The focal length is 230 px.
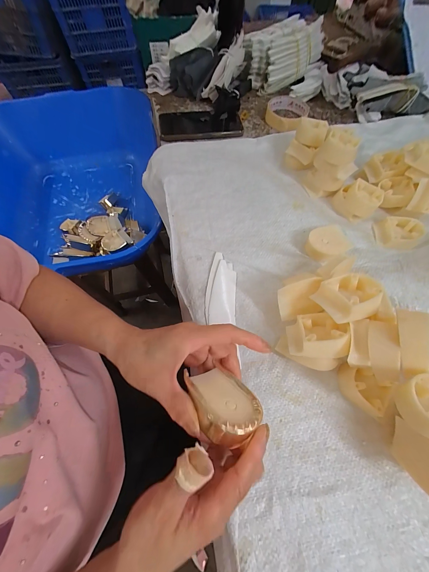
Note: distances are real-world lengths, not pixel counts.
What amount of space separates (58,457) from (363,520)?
28.4 centimetres

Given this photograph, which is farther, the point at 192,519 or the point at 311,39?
the point at 311,39

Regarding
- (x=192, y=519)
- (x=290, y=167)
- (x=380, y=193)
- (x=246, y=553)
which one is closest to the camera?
(x=192, y=519)

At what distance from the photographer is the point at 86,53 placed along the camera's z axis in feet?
4.30

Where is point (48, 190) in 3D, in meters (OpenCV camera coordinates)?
(-0.529, -0.304, 0.724)

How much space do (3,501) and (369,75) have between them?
2.542 feet

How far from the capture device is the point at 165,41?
0.48m

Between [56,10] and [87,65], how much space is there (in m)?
0.21

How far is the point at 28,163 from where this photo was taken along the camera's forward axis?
27.63 inches

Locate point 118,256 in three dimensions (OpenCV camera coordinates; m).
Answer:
(-0.187, -0.057, 0.442)

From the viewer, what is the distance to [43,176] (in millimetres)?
732

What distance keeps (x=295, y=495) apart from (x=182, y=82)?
69.5 cm

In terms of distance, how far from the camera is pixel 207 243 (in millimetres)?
338

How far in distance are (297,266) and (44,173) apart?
2.798 ft

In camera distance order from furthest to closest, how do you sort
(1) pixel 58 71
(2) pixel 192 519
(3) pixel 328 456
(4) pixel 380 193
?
(1) pixel 58 71 → (4) pixel 380 193 → (3) pixel 328 456 → (2) pixel 192 519

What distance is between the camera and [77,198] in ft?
2.32

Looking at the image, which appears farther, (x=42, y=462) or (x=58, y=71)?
(x=58, y=71)

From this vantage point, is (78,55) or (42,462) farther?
(78,55)

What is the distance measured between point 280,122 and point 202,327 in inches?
19.47

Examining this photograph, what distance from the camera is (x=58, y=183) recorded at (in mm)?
743

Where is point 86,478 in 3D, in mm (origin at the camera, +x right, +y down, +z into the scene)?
(-119, 179, 210)

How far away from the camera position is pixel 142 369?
7.72 inches

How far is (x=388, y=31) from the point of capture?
1.835ft
